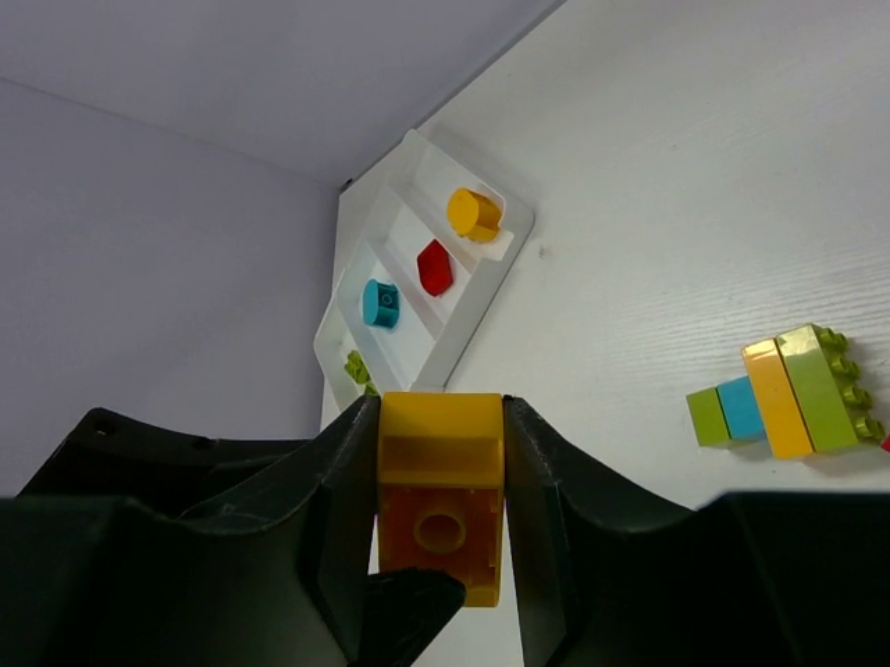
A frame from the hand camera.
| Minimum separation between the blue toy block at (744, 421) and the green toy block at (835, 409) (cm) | 2.1 cm |
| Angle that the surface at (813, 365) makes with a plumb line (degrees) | 88 deg |
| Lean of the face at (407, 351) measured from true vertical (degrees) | 90 deg |
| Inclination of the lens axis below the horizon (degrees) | 34 deg |
